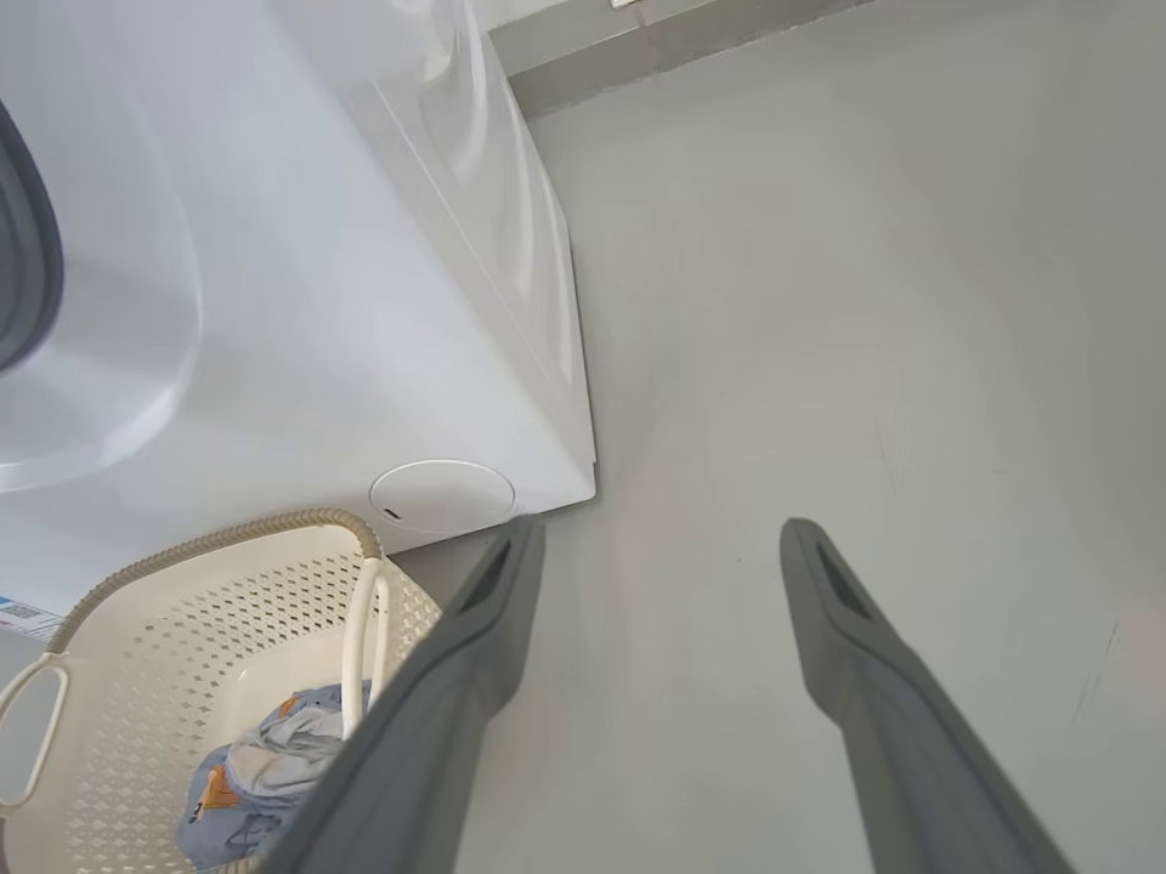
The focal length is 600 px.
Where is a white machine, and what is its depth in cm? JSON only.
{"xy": [328, 242], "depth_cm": 27.3}
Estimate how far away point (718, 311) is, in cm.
59.0
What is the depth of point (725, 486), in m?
0.48
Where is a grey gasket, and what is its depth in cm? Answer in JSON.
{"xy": [35, 242], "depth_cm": 26.7}
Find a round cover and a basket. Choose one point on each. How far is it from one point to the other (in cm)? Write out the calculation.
Round cover: at (441, 494), depth: about 45.2 cm
Basket: at (169, 631), depth: about 46.2 cm
Gap in the image plane: about 24.4 cm
Depth gap = 46.2 - 45.2 = 1.0 cm
Straight-line distance = sqrt(gap in the image plane^2 + depth gap^2) = sqrt(24.4^2 + 1.0^2) = 24.4 cm
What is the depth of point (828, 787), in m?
0.35
